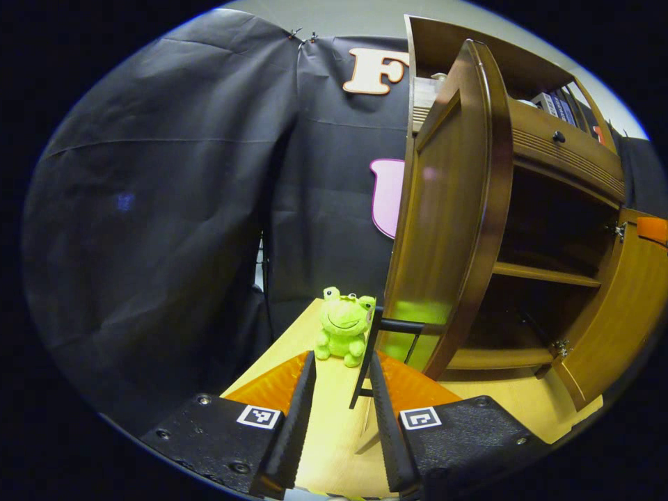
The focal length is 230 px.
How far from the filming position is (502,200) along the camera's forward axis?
12.2cm

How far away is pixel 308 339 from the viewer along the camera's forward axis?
2.196 feet

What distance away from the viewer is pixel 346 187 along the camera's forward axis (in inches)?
30.28

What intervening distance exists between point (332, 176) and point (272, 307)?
606 mm

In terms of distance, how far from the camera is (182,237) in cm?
40.7

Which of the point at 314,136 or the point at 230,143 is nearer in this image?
the point at 230,143

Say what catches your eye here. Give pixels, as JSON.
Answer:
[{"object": "light wooden table", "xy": [333, 445]}]

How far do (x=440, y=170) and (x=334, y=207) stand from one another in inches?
23.02

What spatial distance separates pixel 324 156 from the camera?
0.736 metres

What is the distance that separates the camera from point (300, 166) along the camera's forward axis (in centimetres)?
71.8

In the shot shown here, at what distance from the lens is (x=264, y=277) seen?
777 millimetres

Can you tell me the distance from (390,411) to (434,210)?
9.72 inches

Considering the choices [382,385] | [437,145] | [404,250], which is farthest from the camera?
[404,250]

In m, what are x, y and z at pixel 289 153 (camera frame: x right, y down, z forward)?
(-0.157, -0.376, 0.687)

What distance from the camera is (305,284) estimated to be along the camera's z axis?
87.9 cm

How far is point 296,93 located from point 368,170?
0.436 meters

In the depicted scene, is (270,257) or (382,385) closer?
(382,385)

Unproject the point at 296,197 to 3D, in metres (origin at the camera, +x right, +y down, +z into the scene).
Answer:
(-0.129, -0.207, 0.736)
